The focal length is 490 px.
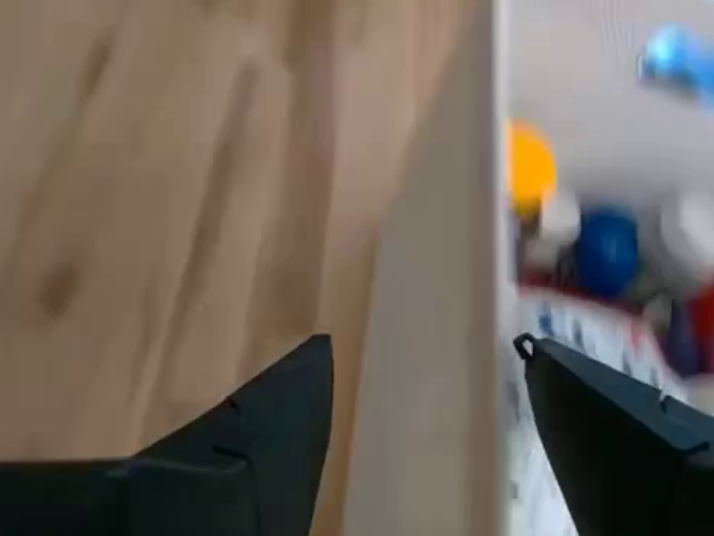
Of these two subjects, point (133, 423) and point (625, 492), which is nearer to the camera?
point (625, 492)

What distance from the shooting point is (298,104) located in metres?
0.402

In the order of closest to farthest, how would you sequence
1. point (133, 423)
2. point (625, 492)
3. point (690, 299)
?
1. point (625, 492)
2. point (133, 423)
3. point (690, 299)

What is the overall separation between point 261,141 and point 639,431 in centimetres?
35.4

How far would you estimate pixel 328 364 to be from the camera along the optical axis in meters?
0.097

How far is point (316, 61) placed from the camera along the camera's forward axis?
427mm

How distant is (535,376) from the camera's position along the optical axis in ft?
0.314

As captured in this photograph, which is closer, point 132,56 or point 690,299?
point 690,299

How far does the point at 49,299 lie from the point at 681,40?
1.219 feet

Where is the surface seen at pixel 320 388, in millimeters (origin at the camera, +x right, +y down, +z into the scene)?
(-6, 22, 91)

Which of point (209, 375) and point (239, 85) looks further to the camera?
point (239, 85)

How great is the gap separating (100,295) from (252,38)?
0.822ft

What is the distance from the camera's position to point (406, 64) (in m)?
0.455

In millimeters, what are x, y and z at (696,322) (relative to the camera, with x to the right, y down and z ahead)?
(236, 38, 320)

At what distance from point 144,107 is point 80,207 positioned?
0.299 feet

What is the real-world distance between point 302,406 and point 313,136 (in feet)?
1.108

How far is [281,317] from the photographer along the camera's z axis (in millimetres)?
322

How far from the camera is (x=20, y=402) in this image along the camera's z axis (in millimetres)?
267

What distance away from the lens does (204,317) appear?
0.310 m

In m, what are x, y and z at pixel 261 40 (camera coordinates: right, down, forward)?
(-0.080, -0.195, 0.422)

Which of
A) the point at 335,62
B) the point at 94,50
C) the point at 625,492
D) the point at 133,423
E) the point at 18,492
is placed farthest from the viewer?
the point at 335,62

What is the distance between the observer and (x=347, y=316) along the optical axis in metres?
0.333

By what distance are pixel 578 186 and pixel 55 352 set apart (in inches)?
13.26
